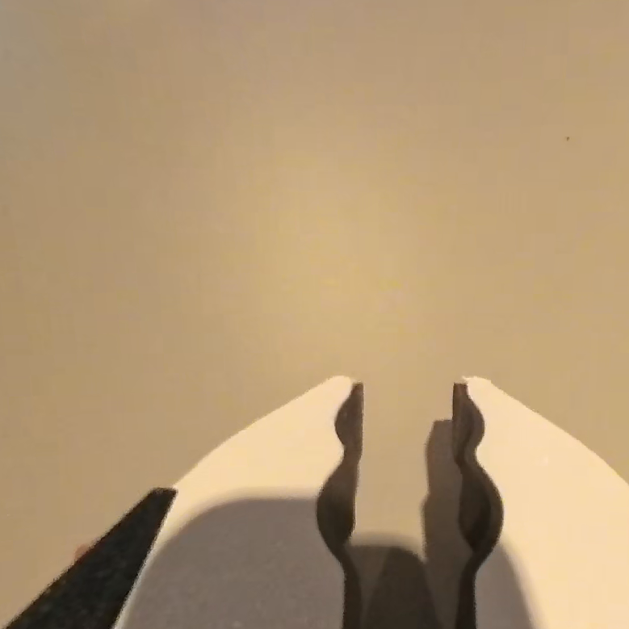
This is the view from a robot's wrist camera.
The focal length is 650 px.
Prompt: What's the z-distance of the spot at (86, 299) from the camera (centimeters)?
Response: Looks like 22.6 cm.

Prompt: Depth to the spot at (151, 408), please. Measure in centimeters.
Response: 19.7 cm from the camera.

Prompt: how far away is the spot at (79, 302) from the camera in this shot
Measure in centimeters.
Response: I'd estimate 22.6 cm.

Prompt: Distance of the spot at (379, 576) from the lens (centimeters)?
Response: I'd say 15.2 cm.

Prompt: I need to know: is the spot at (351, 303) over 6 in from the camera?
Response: Yes

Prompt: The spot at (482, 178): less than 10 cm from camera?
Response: No

